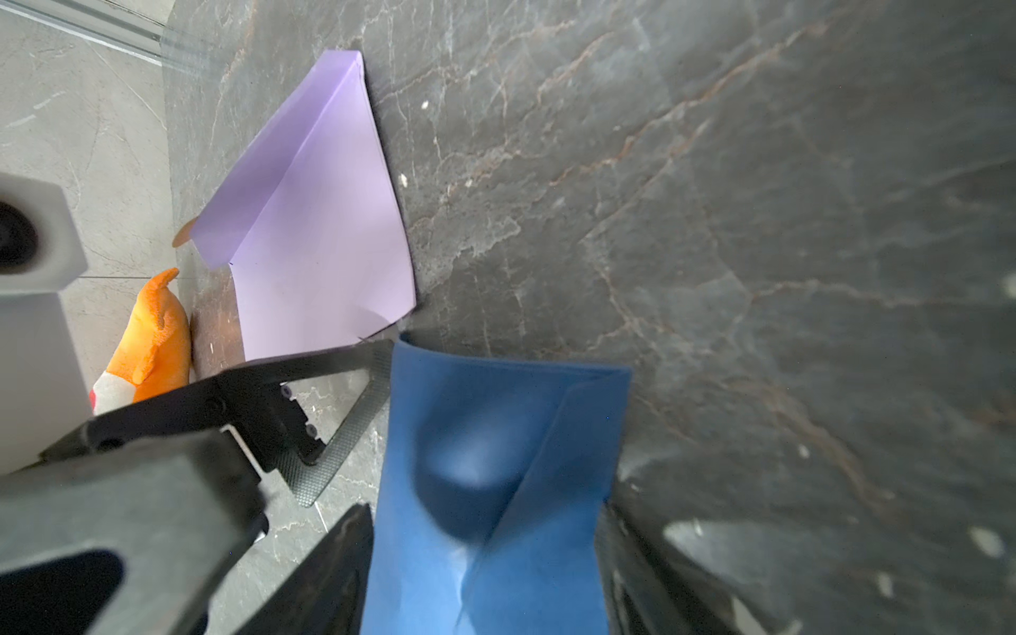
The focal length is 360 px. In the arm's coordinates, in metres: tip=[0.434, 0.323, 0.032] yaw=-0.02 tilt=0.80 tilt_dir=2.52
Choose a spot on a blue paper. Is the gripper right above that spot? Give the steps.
Blue paper: at (509, 519)
Spot straight below the gripper: (526, 495)
Error right in the picture ≈ -0.007 m
Error up in the picture ≈ -0.009 m
Picture right, in the arm's axes = (cos(yaw), sin(yaw)) = (cos(-0.02), sin(-0.02)) = (1.000, -0.020)
Picture up, in the arm's axes = (-sin(yaw), cos(yaw)) = (0.020, 1.000)
Move = error right · picture right + error up · picture up = -0.007 · (1.000, -0.020) + (-0.009) · (0.020, 1.000) = (-0.007, -0.009) m
Target = tip + move = (0.434, 0.323) + (-0.007, -0.009) = (0.427, 0.314) m
Distance to move = √((-0.007)² + (-0.009)²) = 0.011 m
Lined up (within 0.02 m)? 0.011 < 0.02, so yes
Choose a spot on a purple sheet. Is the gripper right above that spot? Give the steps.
Purple sheet: at (301, 221)
Spot straight below the gripper: (526, 495)
Error right in the picture ≈ -0.153 m
Error up in the picture ≈ 0.096 m
Picture right, in the arm's axes = (cos(yaw), sin(yaw)) = (cos(-0.02), sin(-0.02)) = (1.000, -0.020)
Picture up, in the arm's axes = (-sin(yaw), cos(yaw)) = (0.020, 1.000)
Move = error right · picture right + error up · picture up = -0.153 · (1.000, -0.020) + 0.096 · (0.020, 1.000) = (-0.151, 0.099) m
Target = tip + move = (0.434, 0.323) + (-0.151, 0.099) = (0.283, 0.422) m
Distance to move = √((-0.151)² + 0.099²) = 0.181 m
Lined up (within 0.02 m)? 0.181 ≥ 0.02, so no
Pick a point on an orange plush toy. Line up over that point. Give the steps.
Orange plush toy: at (150, 364)
Spot straight below the gripper: (526, 495)
Error right in the picture ≈ -0.425 m
Error up in the picture ≈ -0.006 m (measured parallel to the ground, though from here the point appears above the landing spot)
Picture right, in the arm's axes = (cos(yaw), sin(yaw)) = (cos(-0.02), sin(-0.02)) = (1.000, -0.020)
Picture up, in the arm's axes = (-sin(yaw), cos(yaw)) = (0.020, 1.000)
Move = error right · picture right + error up · picture up = -0.425 · (1.000, -0.020) + (-0.006) · (0.020, 1.000) = (-0.425, 0.003) m
Target = tip + move = (0.434, 0.323) + (-0.425, 0.003) = (0.009, 0.326) m
Distance to move = √((-0.425)² + 0.003²) = 0.425 m
Lined up before the move (within 0.02 m)? 0.425 ≥ 0.02, so no
